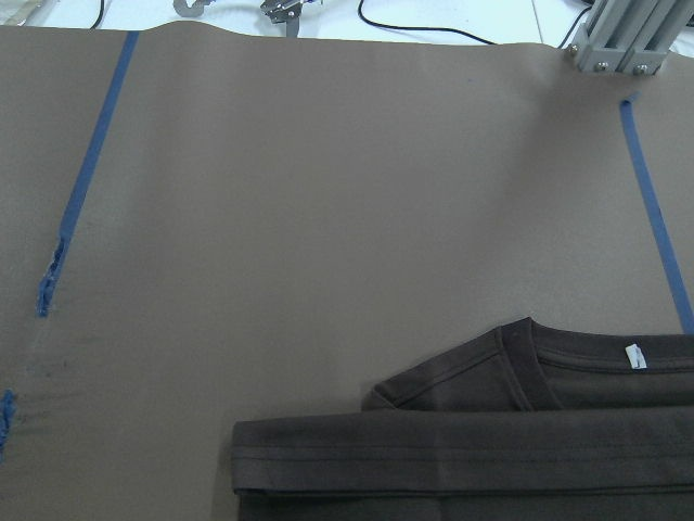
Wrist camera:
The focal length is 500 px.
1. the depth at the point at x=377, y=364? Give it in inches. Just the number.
11.6
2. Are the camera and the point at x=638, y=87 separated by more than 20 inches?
no
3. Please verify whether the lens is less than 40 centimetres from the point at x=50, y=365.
yes
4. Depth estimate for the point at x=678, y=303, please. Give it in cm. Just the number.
32.0
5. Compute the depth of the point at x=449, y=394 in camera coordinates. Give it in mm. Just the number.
288
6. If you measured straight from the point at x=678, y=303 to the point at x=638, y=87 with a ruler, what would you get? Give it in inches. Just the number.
7.6
